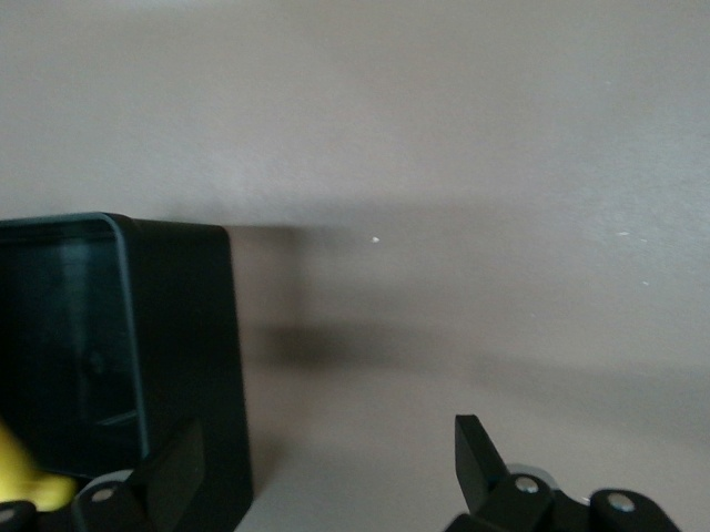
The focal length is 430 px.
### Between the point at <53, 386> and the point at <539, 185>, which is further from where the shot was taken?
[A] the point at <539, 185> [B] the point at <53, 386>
B

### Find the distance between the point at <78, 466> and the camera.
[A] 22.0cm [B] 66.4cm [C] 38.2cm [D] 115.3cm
C

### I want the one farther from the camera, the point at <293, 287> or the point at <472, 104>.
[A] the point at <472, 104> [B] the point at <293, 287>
B

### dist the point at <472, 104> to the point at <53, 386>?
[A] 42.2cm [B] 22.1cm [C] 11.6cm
A

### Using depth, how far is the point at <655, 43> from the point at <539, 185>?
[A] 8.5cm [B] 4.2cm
A

